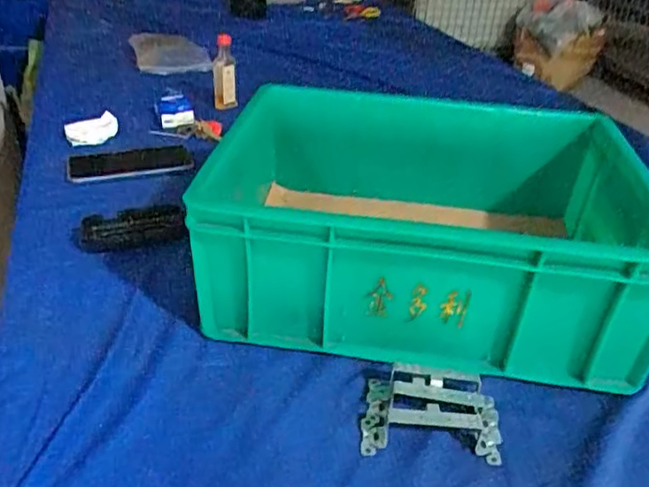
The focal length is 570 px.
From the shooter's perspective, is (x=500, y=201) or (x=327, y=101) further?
(x=500, y=201)

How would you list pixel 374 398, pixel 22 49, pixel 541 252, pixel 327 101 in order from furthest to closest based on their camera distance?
pixel 22 49, pixel 327 101, pixel 374 398, pixel 541 252

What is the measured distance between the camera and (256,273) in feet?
1.57

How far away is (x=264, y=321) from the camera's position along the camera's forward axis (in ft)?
1.68

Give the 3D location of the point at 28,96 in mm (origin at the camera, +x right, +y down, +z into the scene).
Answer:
(-676, -337, 1305)

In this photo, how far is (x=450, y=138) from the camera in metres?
0.67

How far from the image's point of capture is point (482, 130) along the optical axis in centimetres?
66.2

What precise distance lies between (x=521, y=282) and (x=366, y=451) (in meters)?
0.18

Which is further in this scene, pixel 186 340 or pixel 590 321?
pixel 186 340

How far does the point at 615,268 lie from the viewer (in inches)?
16.86

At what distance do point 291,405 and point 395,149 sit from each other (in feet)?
1.17

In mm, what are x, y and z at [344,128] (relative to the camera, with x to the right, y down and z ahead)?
(24, -134, 671)

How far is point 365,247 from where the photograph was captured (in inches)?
17.61

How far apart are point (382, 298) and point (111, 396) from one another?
23.8cm

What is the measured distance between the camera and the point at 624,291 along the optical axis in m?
0.44

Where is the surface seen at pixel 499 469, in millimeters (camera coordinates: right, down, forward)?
(131, 168, 427)

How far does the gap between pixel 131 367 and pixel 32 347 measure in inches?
3.92

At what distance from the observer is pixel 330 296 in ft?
1.59

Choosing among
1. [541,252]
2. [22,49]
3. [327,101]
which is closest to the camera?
[541,252]

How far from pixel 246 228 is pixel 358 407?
0.17m

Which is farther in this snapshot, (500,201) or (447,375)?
(500,201)

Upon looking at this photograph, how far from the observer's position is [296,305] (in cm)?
49.6

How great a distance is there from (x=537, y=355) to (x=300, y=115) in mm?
363
